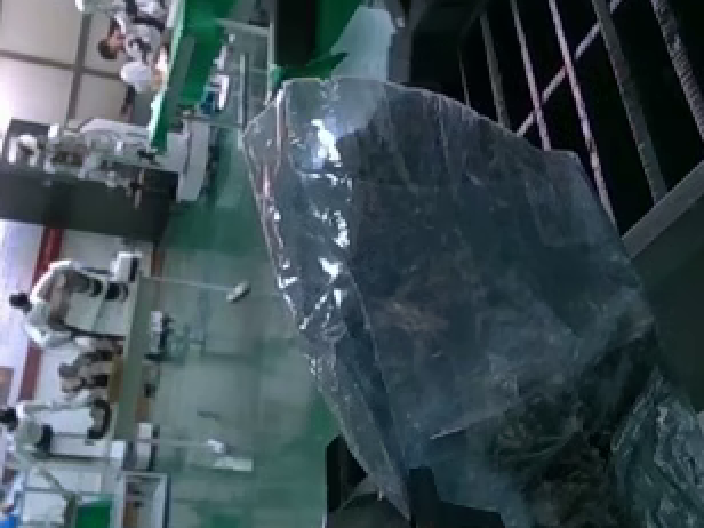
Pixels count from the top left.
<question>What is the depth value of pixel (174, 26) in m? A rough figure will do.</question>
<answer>Close to 5.2 meters.</answer>
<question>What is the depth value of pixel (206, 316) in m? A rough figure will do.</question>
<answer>Close to 6.4 meters.</answer>
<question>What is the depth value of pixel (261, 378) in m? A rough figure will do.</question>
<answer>Close to 4.8 meters.</answer>
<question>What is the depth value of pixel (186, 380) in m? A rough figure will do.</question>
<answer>Close to 6.8 meters.</answer>
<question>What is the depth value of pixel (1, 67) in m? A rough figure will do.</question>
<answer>Close to 8.0 meters.</answer>
